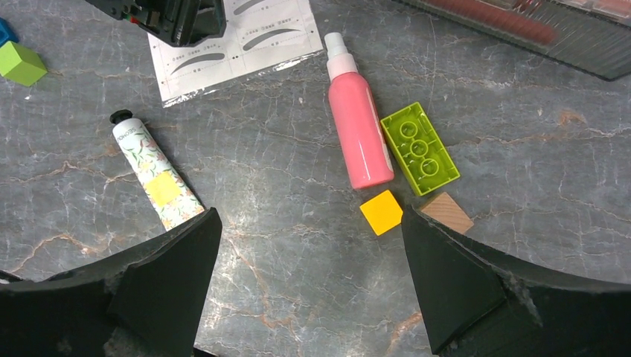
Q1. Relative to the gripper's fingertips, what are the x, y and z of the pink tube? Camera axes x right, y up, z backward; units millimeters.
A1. (38, 39, -83)

